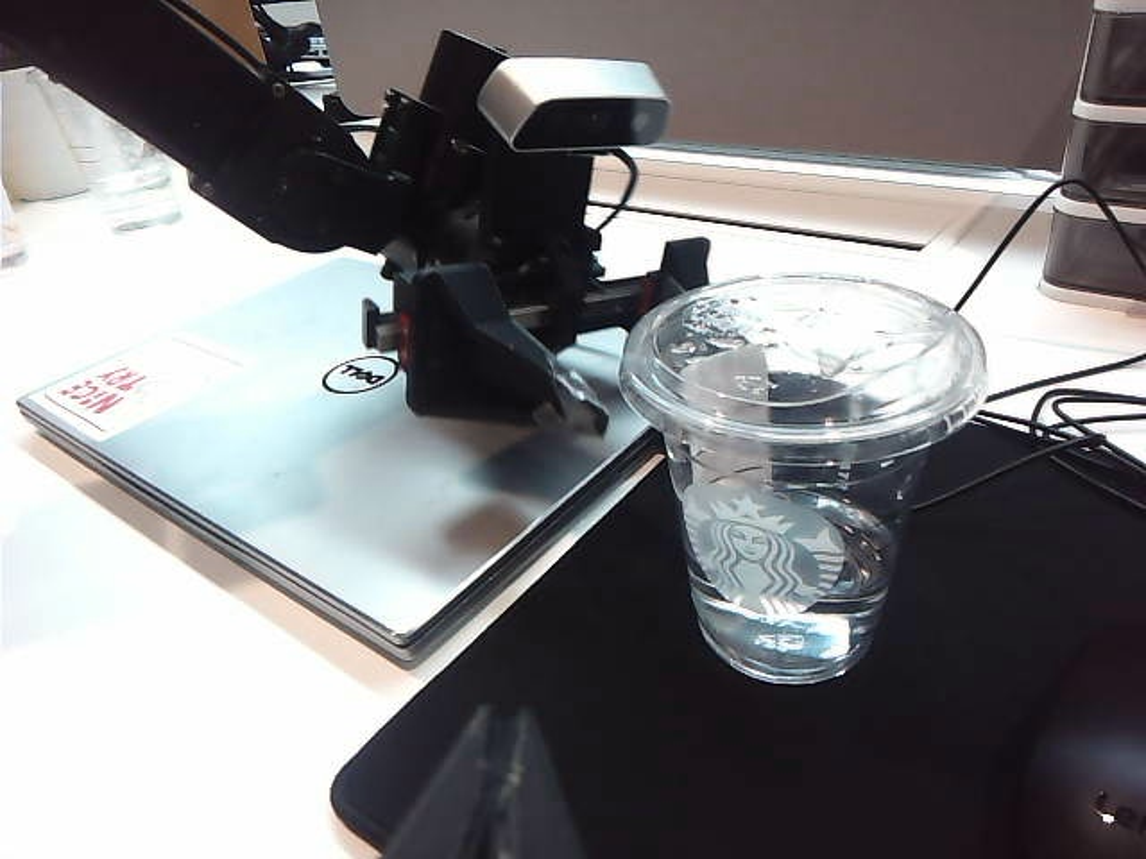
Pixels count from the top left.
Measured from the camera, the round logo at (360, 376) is 42.9cm away.
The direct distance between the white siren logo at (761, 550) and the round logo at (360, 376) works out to 27.2cm.
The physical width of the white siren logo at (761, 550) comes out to 4.4cm.
